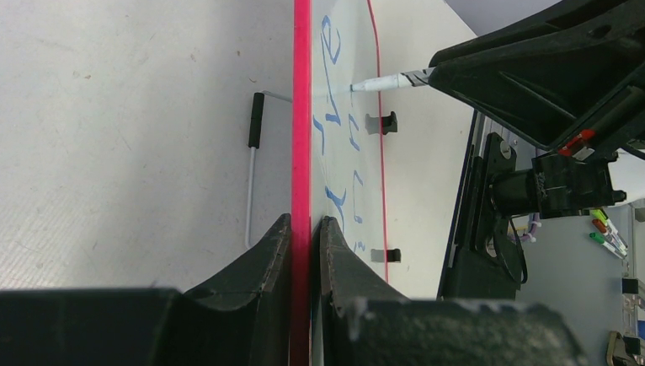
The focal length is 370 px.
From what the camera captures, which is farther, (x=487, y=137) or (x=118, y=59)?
(x=487, y=137)

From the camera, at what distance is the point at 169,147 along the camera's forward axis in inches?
11.78

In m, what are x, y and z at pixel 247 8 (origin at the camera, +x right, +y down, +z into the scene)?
(-0.075, -0.174, 0.362)

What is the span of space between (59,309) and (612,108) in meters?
0.233

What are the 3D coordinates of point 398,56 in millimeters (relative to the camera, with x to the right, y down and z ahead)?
(100, -165, 476)

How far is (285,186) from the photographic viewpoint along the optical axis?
35.4 centimetres

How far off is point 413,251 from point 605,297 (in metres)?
0.541

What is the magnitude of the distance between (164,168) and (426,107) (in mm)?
345

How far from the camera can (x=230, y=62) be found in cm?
34.2

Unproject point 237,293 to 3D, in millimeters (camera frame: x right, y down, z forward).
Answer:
(-17, 22, 72)

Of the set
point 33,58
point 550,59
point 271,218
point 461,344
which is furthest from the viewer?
point 271,218

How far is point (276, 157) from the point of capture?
0.354 metres

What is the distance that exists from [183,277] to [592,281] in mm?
749

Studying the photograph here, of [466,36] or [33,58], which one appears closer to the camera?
[33,58]

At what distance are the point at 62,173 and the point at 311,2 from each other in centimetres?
22.3

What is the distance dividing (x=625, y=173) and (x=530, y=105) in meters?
0.296

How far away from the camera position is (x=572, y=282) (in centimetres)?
64.2

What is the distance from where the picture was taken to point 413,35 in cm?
50.3

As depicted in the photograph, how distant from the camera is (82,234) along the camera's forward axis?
25.6 centimetres

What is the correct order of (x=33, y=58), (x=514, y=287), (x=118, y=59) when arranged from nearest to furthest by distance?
(x=33, y=58), (x=118, y=59), (x=514, y=287)

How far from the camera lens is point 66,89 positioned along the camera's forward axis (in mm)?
264

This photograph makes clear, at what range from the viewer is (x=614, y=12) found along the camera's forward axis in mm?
168

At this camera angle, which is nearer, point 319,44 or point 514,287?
point 319,44
